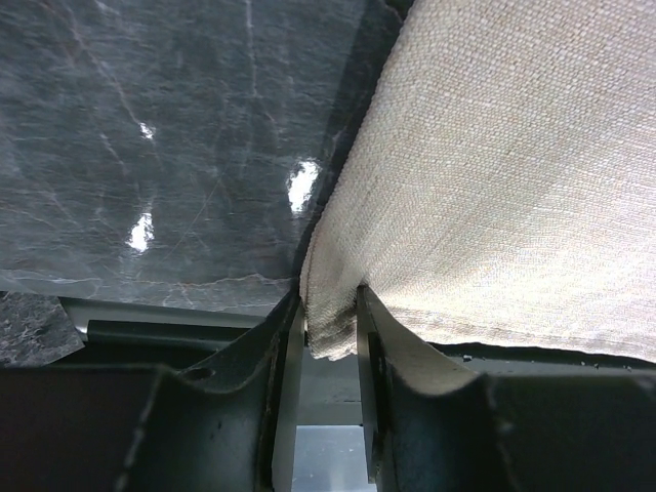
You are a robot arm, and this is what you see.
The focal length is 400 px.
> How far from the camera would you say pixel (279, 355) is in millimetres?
90 mm
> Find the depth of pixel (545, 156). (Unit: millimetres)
102 mm
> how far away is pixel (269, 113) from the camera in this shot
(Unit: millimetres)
89 mm
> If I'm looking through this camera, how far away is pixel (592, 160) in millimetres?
104 mm
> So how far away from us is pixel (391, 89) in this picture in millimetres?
85 mm
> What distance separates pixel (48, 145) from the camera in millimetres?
89 mm
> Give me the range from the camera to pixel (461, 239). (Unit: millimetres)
123 mm
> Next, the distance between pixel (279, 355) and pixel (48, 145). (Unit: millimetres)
70 mm
